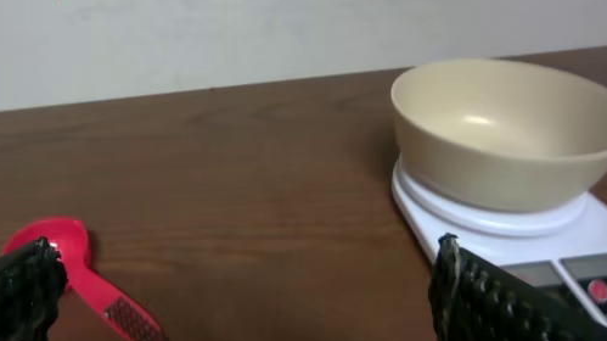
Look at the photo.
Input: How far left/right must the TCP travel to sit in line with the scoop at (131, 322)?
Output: 0.080 metres to the left
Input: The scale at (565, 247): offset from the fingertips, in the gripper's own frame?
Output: 0.226 metres to the right, 0.128 metres down, 0.144 metres forward
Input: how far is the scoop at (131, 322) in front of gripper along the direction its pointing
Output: 0.110 metres
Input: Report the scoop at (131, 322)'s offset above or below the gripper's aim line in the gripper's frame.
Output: 0.163 metres down
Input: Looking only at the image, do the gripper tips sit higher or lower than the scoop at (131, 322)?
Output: higher
